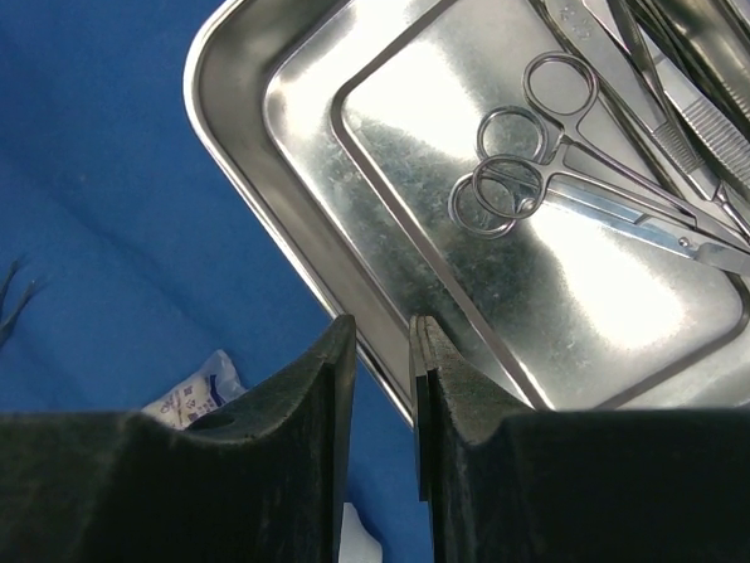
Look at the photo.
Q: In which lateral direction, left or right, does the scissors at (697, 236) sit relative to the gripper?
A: right
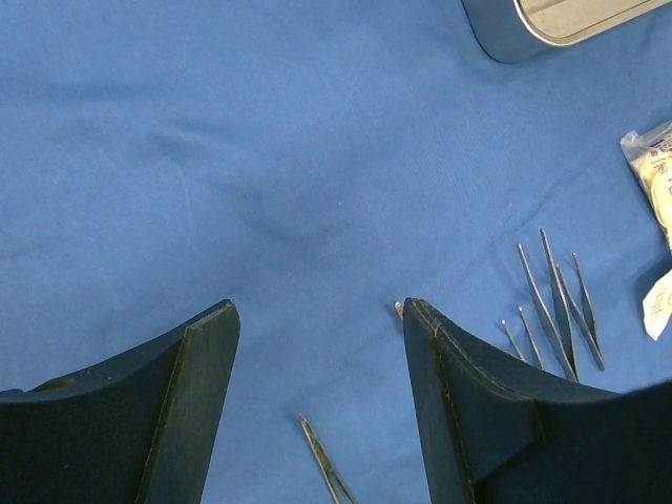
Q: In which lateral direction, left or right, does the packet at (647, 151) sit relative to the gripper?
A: right
